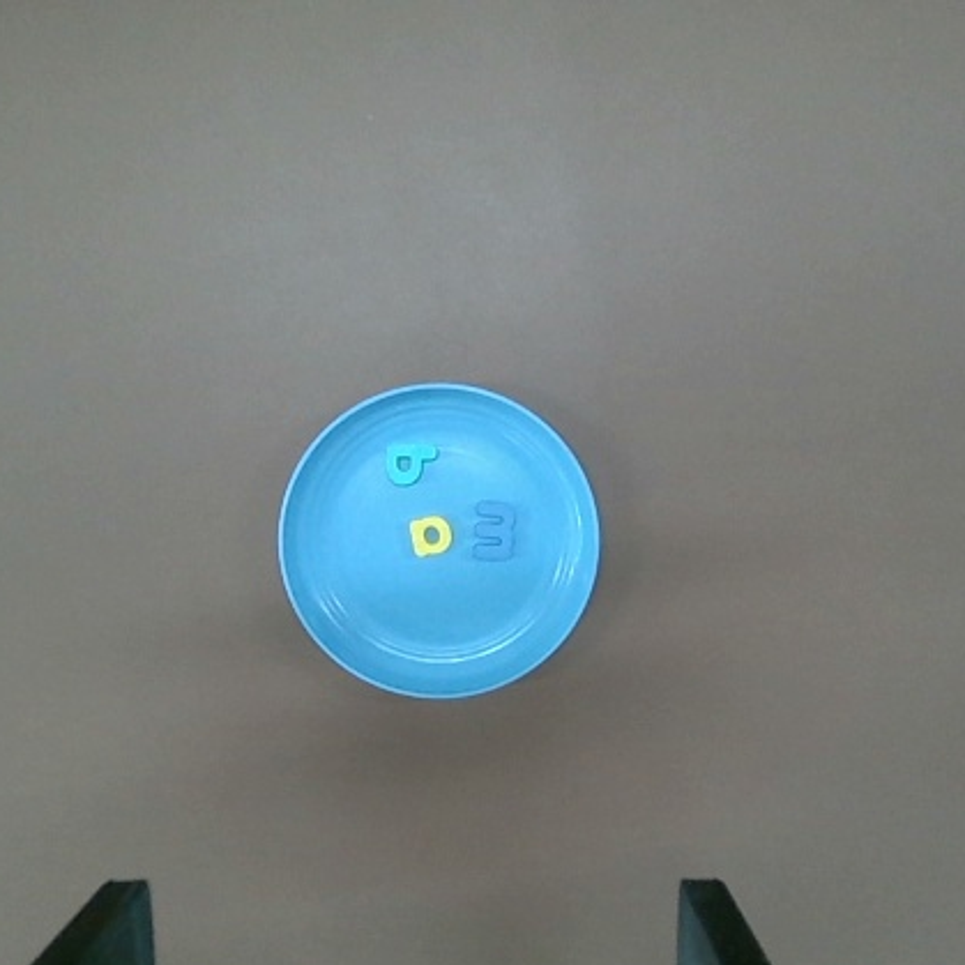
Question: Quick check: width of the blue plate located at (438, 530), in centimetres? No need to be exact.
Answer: 20 centimetres.

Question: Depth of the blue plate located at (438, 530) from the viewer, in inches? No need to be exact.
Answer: 22 inches.

